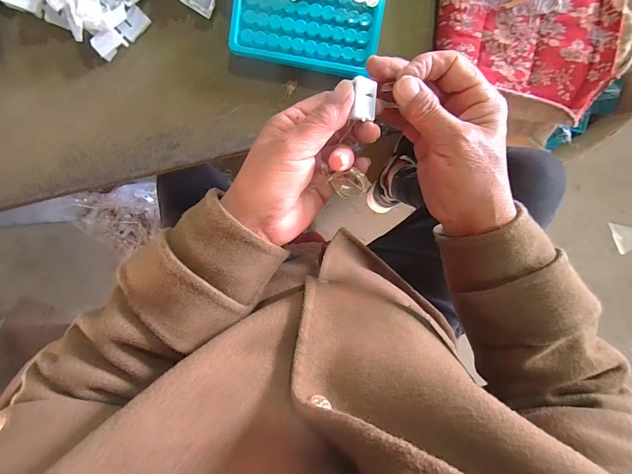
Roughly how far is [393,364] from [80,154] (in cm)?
32.9

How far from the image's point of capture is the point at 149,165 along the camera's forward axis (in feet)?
0.987

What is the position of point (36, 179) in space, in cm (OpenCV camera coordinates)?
(-26.3, -5.5, 29.6)

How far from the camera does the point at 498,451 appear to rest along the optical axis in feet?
0.498

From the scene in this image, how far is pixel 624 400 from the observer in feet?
0.778

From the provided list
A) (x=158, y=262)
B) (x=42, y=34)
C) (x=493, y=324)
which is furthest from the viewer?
(x=42, y=34)

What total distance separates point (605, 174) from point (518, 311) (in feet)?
3.734

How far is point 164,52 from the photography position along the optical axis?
291 mm

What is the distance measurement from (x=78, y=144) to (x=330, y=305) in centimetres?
27.9

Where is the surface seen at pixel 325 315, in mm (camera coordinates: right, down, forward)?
(7, 59, 237)

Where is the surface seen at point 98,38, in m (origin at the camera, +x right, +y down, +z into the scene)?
(-0.191, -0.174, 0.274)

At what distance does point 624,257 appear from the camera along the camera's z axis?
3.523 ft

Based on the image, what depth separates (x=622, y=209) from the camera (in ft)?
3.441

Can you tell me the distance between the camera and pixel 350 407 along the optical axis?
0.190 meters

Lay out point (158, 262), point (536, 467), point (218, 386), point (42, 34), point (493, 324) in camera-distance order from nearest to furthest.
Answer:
point (536, 467)
point (218, 386)
point (158, 262)
point (493, 324)
point (42, 34)

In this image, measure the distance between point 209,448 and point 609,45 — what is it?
44.5 cm

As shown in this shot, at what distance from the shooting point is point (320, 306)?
23.9cm

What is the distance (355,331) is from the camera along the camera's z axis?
23.5 centimetres

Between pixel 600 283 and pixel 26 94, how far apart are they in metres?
1.528

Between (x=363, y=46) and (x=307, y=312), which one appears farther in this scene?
(x=363, y=46)

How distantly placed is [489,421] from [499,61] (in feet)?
0.973

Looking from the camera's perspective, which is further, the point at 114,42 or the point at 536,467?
the point at 114,42

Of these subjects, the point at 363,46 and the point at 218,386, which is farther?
the point at 363,46
